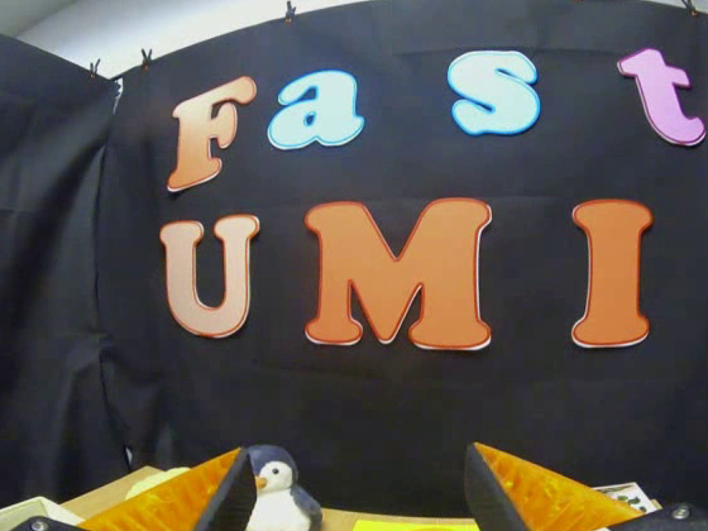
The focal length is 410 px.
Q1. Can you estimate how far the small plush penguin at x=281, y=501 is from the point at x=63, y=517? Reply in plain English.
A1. The distance of the point at x=63, y=517 from the small plush penguin at x=281, y=501 is about 32.9 centimeters.

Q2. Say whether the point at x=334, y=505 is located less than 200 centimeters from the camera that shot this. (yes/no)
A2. Yes

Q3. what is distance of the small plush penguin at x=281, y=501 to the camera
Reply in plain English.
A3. In this image, the depth of the small plush penguin at x=281, y=501 is roughly 52.5 centimeters.

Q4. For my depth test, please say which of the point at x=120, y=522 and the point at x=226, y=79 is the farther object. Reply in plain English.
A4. Of the point at x=120, y=522 and the point at x=226, y=79, the one farther from the camera is the point at x=226, y=79.

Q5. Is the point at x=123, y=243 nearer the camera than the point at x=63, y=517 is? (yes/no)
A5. No

